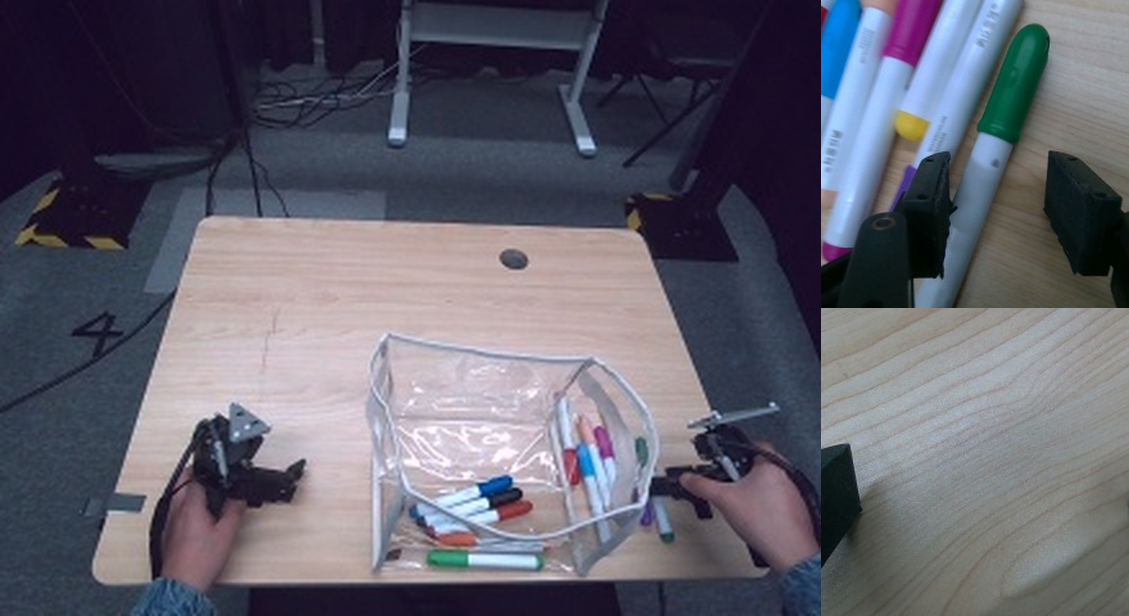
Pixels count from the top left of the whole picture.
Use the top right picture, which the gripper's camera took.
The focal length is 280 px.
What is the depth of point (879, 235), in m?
0.063
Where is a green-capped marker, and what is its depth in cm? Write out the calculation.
Position in the image: (1005, 109)
Edges: (996, 136), (1038, 25)
Size in the image = sqrt((1038 - 996)^2 + (136 - 25)^2) = 119 px
Actual size: about 4.6 cm
Depth = focal length * actual size / size in the image = 280 * 4.6 / 119 = 10.8 cm
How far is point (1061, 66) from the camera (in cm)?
11.8
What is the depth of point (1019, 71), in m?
0.106
